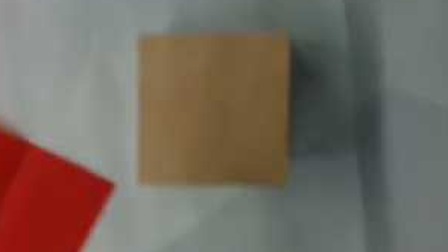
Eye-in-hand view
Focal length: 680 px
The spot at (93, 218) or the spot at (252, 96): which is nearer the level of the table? the spot at (93, 218)
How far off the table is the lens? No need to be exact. 316 millimetres
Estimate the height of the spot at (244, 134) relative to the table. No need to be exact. 60 millimetres
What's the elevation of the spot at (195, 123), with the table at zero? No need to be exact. 60 millimetres
